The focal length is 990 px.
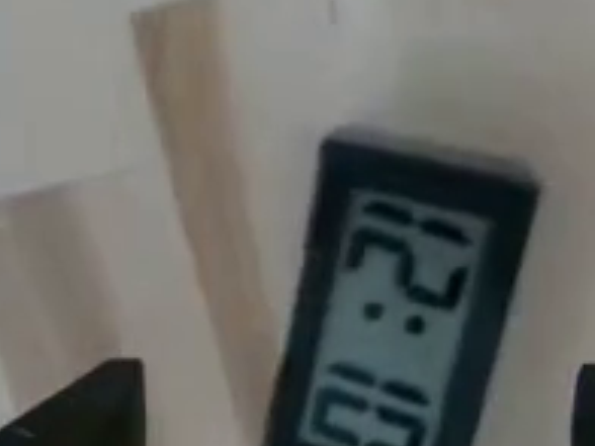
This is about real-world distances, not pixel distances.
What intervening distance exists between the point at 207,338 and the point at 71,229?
3.2 cm

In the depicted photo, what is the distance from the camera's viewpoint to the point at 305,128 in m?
0.17

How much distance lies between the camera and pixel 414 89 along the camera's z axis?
16.4 cm

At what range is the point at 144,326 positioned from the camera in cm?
18.1

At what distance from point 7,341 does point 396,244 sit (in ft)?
0.26

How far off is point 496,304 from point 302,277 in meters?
0.03

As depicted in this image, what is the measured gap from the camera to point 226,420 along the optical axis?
0.600ft

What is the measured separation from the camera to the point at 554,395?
172 mm

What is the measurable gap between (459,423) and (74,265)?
74 mm

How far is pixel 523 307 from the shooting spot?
16.9 centimetres

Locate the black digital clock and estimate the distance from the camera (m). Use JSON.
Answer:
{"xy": [396, 329], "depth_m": 0.160}

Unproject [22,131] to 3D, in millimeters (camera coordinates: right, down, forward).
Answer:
(-50, -16, 177)

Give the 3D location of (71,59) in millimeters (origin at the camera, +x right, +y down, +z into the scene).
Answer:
(-40, -29, 172)

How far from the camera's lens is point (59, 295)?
7.19 inches

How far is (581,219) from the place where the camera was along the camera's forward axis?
16.4cm
